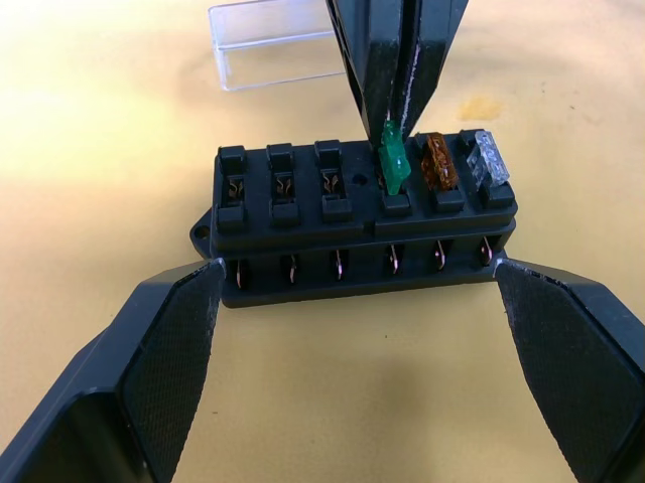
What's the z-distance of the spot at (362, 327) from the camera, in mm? 139 millimeters.
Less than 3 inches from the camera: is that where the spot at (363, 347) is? No.
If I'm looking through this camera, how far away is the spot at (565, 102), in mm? 198 millimeters.
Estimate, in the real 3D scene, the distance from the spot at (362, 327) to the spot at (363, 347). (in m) 0.008 meters.
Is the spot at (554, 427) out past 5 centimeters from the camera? Yes.
